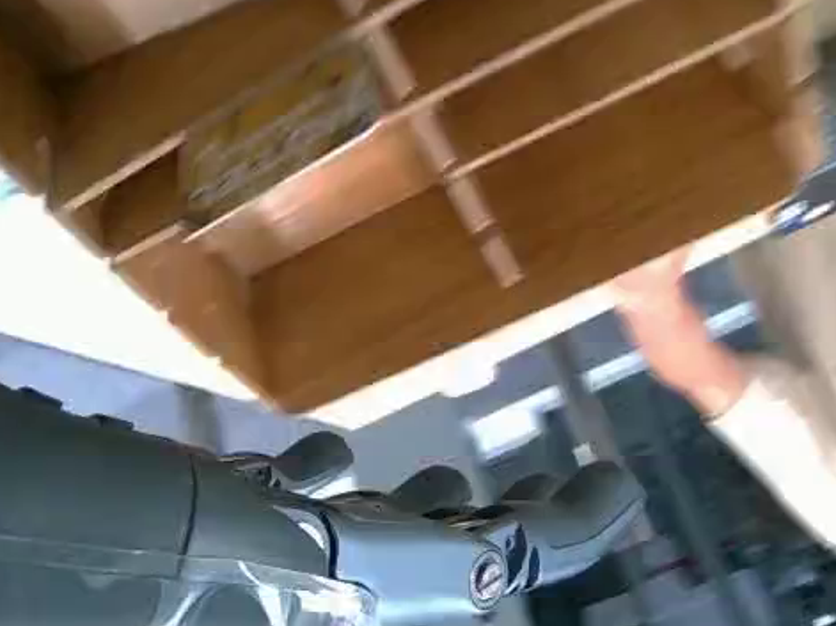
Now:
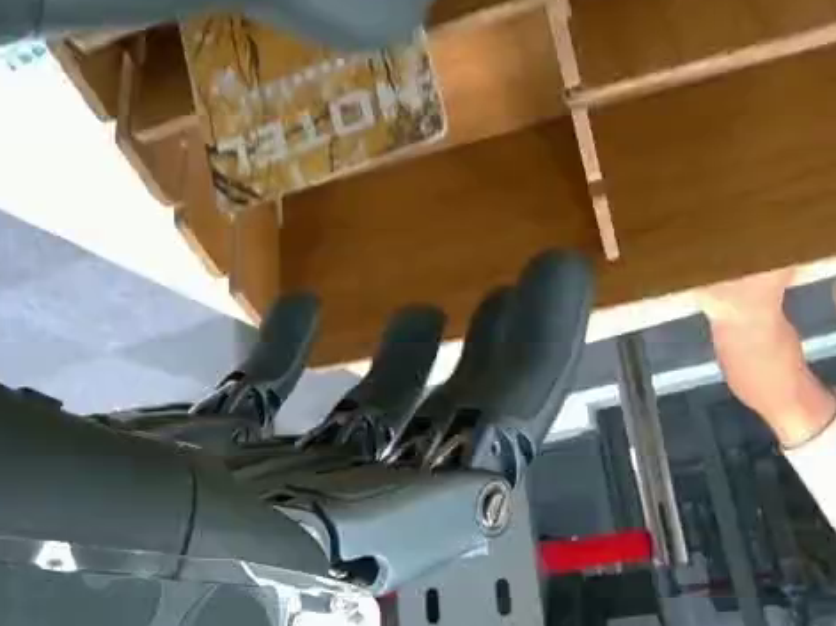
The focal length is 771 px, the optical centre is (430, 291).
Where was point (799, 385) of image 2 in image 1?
[713, 358]
